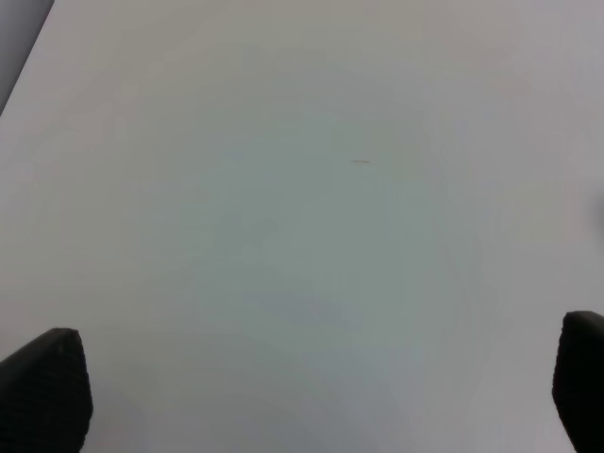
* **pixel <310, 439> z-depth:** 34 centimeters
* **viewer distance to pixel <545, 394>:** 36 centimeters
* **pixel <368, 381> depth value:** 36 centimeters
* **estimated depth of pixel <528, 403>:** 35 centimeters
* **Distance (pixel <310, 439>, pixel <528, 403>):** 13 centimeters
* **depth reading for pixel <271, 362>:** 36 centimeters
